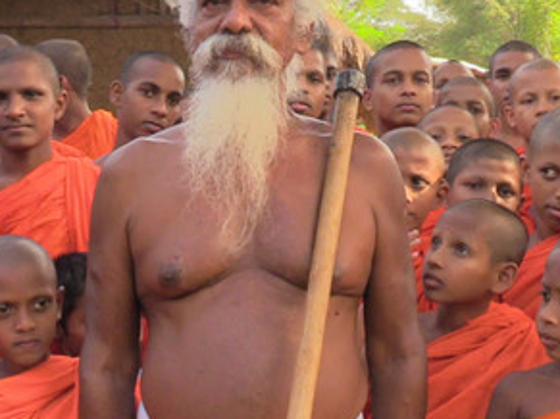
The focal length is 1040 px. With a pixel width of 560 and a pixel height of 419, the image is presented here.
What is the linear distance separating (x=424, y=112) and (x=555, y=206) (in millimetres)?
2082

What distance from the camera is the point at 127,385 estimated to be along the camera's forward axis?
267 cm

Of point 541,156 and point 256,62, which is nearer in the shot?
point 256,62

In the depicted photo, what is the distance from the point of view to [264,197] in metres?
2.56

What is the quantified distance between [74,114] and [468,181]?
308cm

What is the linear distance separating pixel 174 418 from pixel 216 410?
0.39 feet

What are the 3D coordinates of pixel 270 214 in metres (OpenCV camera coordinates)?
(-0.02, 0.01, 2.54)

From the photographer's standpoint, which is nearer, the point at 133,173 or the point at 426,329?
the point at 133,173

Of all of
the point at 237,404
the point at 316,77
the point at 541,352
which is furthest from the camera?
the point at 316,77

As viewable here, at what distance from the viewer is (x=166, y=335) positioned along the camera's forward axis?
2.54 m

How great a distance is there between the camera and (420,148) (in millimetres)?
4273

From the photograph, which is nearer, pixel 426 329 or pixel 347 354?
pixel 347 354

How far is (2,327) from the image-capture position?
3247mm

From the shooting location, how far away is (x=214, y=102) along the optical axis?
265cm

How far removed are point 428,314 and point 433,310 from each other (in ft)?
0.42

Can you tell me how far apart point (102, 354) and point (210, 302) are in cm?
34

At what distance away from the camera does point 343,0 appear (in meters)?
22.0

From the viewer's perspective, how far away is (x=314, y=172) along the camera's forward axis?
8.54 ft

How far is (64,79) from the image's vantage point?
6073 millimetres

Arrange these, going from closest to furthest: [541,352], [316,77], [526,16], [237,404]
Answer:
[237,404] < [541,352] < [316,77] < [526,16]

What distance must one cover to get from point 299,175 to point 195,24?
1.72 ft

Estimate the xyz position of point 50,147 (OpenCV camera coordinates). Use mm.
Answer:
(-1109, -302, 5048)

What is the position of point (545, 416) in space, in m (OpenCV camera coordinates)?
(0.77, 0.60, 3.02)
